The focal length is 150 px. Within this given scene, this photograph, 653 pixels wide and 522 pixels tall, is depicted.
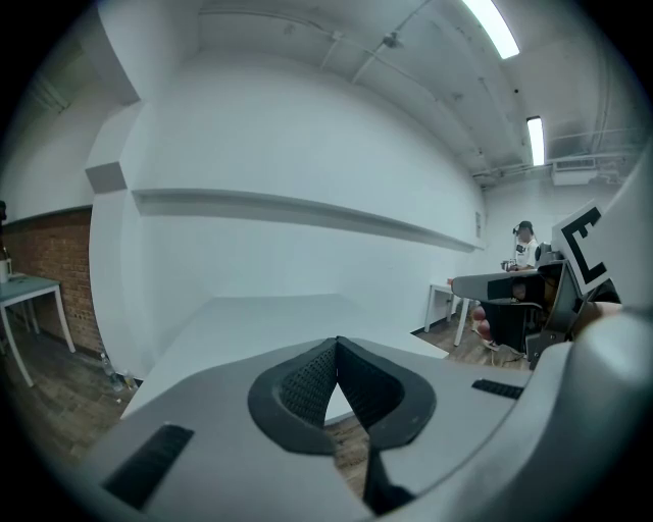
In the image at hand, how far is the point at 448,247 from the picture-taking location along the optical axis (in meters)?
2.378

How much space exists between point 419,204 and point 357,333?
177.3 centimetres

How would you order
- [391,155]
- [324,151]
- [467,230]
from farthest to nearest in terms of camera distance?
[467,230], [391,155], [324,151]

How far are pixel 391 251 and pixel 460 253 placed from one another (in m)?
2.175

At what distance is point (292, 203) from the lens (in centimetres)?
121.1

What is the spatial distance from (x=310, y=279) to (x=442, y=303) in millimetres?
2515

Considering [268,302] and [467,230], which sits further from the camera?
[467,230]

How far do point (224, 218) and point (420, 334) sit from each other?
9.506ft

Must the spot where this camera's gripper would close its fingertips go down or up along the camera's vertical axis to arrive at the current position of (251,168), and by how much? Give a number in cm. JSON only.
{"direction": "up", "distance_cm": 71.4}

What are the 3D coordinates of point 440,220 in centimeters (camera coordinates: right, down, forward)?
(160.0, -58.3, 195.5)

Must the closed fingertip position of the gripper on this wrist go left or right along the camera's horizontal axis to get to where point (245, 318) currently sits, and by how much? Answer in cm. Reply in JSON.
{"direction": "left", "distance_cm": 48.1}

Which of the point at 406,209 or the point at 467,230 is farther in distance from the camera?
the point at 467,230

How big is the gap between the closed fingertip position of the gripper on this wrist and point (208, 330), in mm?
792

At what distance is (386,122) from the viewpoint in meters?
1.466

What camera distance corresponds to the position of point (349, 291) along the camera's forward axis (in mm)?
1518

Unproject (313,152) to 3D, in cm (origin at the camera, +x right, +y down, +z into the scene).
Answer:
(-14.3, -90.2, 113.1)

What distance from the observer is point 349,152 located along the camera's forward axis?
127.2 centimetres

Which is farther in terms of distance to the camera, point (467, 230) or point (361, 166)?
point (467, 230)

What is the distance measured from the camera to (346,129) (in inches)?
49.05

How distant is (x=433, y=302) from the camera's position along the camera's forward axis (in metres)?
2.174

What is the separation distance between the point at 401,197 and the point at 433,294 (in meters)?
1.590

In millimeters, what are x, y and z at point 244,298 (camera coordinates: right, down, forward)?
(-664, 291, 1080)

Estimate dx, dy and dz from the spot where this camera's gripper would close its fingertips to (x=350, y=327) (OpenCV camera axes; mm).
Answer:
(93, 296, 648)

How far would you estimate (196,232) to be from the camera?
93.4 cm

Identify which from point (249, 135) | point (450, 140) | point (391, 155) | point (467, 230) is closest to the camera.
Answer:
point (249, 135)

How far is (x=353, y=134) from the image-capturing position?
1282mm

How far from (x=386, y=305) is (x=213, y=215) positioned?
1944mm
